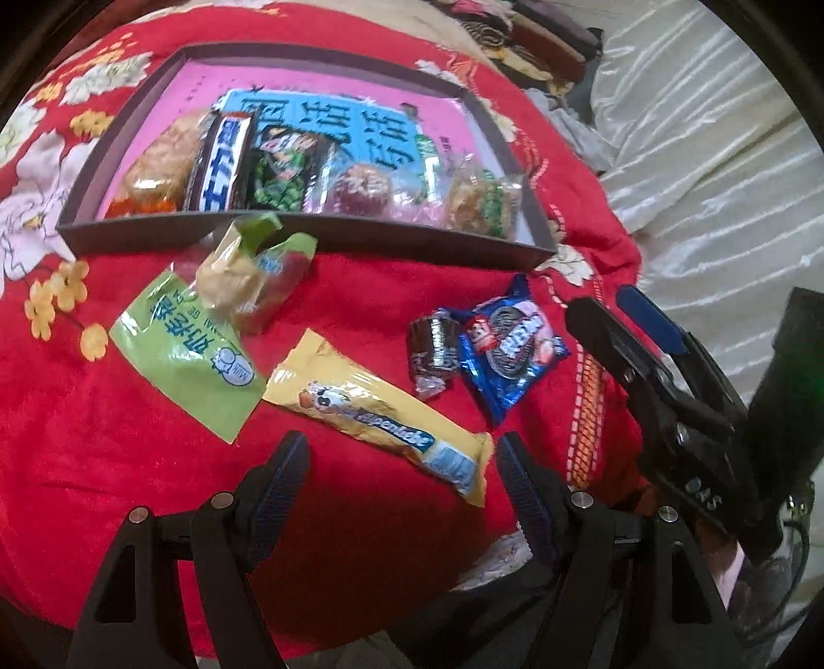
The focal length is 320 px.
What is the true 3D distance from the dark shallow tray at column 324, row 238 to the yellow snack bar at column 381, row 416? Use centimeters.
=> 8.5 centimeters.
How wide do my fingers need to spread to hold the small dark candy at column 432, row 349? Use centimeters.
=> 2.6 centimeters.
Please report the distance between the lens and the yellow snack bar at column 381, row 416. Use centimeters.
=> 12.9 centimeters.
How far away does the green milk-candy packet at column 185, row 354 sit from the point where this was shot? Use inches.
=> 4.3 inches.
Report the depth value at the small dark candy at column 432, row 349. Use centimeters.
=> 15.6 centimeters.
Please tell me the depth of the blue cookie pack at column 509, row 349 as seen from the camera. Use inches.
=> 6.7 inches.
